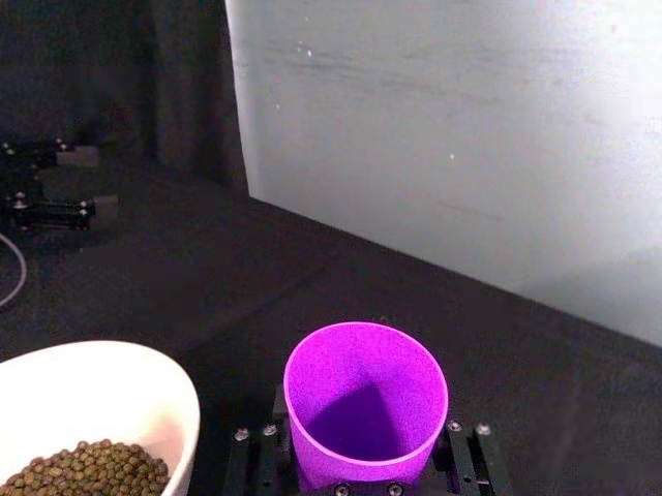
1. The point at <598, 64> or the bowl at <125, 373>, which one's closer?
the bowl at <125, 373>
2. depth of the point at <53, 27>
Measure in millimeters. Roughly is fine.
660 millimeters
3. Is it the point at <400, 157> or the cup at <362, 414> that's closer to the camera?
the cup at <362, 414>
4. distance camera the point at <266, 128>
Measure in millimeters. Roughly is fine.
926 millimeters
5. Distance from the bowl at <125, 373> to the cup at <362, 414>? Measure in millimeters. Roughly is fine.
141 millimeters
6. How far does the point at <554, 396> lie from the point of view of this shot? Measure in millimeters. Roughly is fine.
307 millimeters
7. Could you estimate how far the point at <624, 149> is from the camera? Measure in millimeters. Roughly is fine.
556 millimeters
